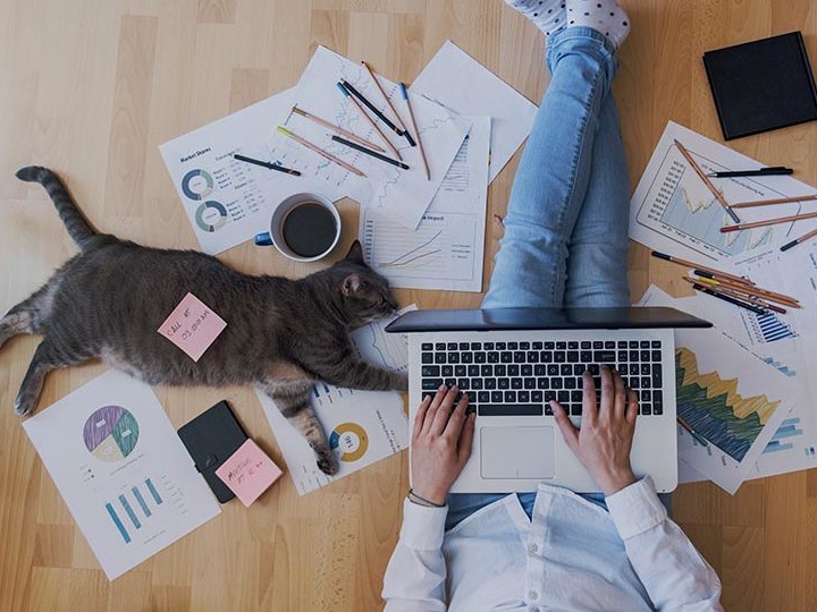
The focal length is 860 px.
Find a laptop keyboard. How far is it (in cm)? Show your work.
Location: (540, 372)
Endpoints: (422, 374), (660, 372)
Size in pixels = √((660 − 422)² + (374 − 372)²) = 238 px
Physical size ≈ 32.5 cm
Depth = focal length × physical size / size in pixels = 860 × 32.5 / 238 = 117.4 cm
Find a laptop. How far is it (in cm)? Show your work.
Location: (542, 375)
Endpoints: (411, 375), (674, 396)
Size in pixels = √((674 − 411)² + (396 − 375)²) = 264 px
Physical size ≈ 36.0 cm
Depth = focal length × physical size / size in pixels = 860 × 36.0 / 264 = 117.3 cm
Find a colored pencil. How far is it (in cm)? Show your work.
Location: (752, 291)
Endpoints: (684, 277), (800, 304)
Size in pixels = √((800 − 684)² + (304 − 277)²) = 119 px
Physical size ≈ 19.0 cm
Depth = focal length × physical size / size in pixels = 860 × 19.0 / 119 = 137.3 cm
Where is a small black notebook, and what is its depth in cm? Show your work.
Location: (763, 85)
Endpoints: (710, 91), (814, 81)
Size in pixels = √((814 − 710)² + (91 − 81)²) = 104 px
Physical size ≈ 16.9 cm
Depth = focal length × physical size / size in pixels = 860 × 16.9 / 104 = 139.7 cm
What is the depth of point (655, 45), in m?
1.431
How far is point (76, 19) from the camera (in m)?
1.452
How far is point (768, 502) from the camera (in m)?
1.353
